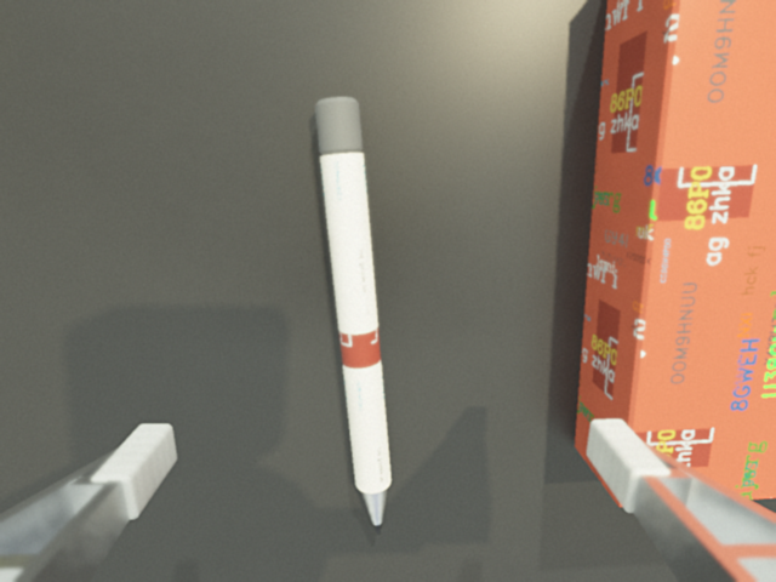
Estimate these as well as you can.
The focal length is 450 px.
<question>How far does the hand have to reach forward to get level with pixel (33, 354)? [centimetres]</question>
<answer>Approx. 4.1 centimetres.</answer>
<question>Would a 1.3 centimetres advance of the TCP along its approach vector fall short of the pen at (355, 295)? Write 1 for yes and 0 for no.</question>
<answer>1</answer>
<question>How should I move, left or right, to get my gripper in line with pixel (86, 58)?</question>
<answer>Confirmed: left.</answer>
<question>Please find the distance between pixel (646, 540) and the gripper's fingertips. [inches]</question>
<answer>About 4.6 inches.</answer>
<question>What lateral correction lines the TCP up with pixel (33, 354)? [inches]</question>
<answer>I'd say 3.8 inches to the left.</answer>
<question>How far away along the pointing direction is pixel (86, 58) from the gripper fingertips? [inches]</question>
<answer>Pixel (86, 58): 1.7 inches.</answer>
